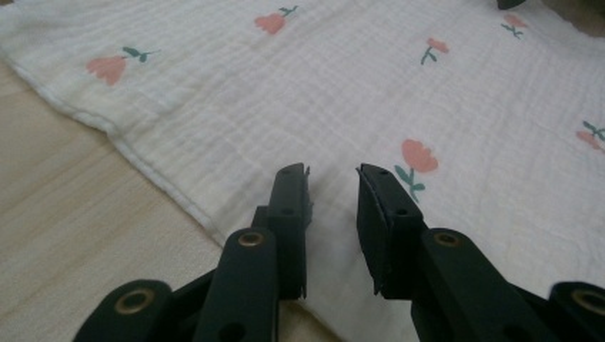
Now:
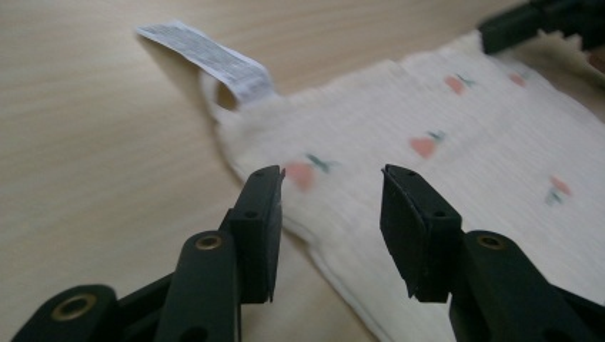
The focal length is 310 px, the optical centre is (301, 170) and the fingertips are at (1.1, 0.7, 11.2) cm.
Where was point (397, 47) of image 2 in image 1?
out of view
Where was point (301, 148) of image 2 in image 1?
[113, 41]
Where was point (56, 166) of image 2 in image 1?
out of view
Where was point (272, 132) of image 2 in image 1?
[73, 28]
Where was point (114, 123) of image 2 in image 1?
out of view
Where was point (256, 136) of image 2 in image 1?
[46, 31]
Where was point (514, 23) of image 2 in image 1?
out of view
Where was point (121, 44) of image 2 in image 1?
out of view
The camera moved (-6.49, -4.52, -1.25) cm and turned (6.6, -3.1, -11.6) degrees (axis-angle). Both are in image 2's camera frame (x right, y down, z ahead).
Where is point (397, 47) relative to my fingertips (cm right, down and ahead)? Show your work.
In image 1: out of view, so can't triangulate
Depth ≈ 24.1 cm
Right of the camera = (x − centre x) × depth / focal length = (397 − 301) × 24.1 / 310 = 7.5 cm
Down from the camera = (y − centre y) × depth / focal length = (47 − 170) × 24.1 / 310 = -9.6 cm
Offset = (right, down, depth) − fingertips = (7.5, -9.6, 24.1) − (1.1, 0.7, 11.2) = (6.4, -10.3, 12.9) cm
Between the fingers? no
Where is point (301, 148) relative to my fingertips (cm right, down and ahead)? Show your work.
In image 1: (113, 41)
Lens distortion: small
Without the rotation = (113, 41) rotated by (-6.6, 3.1, 11.6) degrees = (167, 53)
Parallax in x = 167 − 301 = -134 px
Pixels from centre = 167 − 301 = -134 px
Depth = (focal length × move right − pixels from centre × move ahead) / parallax = (310 × (-6.49) − (-134) × (-1.25)) / (-134) = (-2011.9 − 167.5) / (-134) = -2179.4 / (-134) = 16.3 cm
Right of the camera = (x − centre x) × depth / focal length = (301 − 301) × 16.3 / 310 = 0.0 cm
Down from the camera = (y − centre y) × depth / focal length = (148 − 170) × 16.3 / 310 = -1.2 cm
Offset = (right, down, depth) − fingertips = (0.0, -1.2, 16.3) − (1.1, 0.7, 11.2) = (-1.1, -1.9, 5.1) cm
Between the fingers? no
